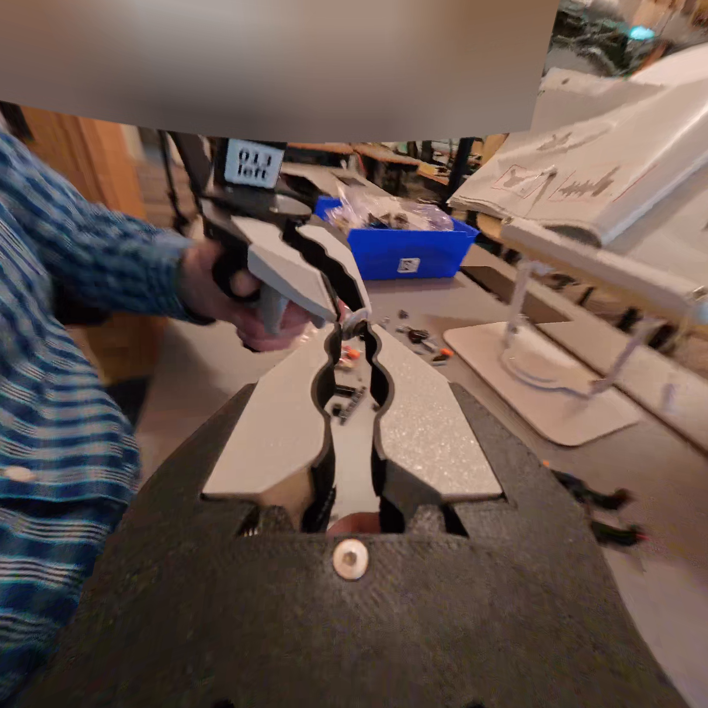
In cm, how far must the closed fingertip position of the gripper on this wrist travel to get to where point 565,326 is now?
55.7

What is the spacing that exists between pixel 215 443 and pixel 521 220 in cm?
39.8

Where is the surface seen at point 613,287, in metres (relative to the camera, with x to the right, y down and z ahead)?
(0.245, -0.063, 0.281)

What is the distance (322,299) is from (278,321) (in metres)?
0.049

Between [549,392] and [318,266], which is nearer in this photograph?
[318,266]

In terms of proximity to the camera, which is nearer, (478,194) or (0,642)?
(0,642)

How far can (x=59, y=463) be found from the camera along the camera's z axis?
174 mm

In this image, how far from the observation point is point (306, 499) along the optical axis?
0.236ft

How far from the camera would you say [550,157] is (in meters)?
0.378

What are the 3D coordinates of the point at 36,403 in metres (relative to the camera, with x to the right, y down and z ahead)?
(-0.206, 0.032, 0.193)

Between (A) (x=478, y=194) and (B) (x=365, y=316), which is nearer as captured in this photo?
(B) (x=365, y=316)

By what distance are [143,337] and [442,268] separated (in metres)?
0.776

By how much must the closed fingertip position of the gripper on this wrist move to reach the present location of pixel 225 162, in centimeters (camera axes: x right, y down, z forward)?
(-9.2, -12.2, 5.9)

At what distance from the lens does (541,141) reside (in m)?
0.395

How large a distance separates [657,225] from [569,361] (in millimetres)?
219

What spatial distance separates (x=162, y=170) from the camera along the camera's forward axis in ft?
14.169

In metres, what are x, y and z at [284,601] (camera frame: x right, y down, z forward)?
(-0.010, 0.037, 0.045)

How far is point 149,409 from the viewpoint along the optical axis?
0.296 meters

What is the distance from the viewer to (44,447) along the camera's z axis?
177 mm

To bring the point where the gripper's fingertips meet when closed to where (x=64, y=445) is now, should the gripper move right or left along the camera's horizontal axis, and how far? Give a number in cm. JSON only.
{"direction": "left", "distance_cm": 18.0}

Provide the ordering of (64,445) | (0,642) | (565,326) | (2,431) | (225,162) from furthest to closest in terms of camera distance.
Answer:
(565,326) → (225,162) → (64,445) → (2,431) → (0,642)

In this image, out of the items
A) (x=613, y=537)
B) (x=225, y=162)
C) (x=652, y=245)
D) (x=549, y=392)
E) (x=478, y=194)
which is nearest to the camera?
(x=225, y=162)

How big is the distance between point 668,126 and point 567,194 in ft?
0.303

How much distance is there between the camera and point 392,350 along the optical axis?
0.362 feet

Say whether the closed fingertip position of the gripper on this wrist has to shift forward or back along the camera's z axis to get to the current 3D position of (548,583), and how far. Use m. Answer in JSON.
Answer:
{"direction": "back", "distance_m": 0.103}

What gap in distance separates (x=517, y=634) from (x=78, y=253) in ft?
1.408

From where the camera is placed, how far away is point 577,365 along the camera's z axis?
1.442 ft
